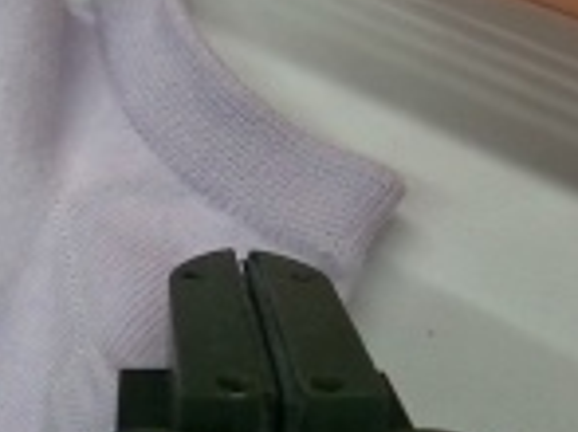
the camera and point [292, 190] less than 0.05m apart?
no

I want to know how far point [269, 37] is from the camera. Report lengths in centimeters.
approx. 15.2cm

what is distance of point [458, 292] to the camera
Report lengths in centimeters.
approx. 12.7cm

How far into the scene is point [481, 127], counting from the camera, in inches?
approx. 5.5in

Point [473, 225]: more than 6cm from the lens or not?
yes

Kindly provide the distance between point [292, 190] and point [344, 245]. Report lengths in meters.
approx. 0.011m

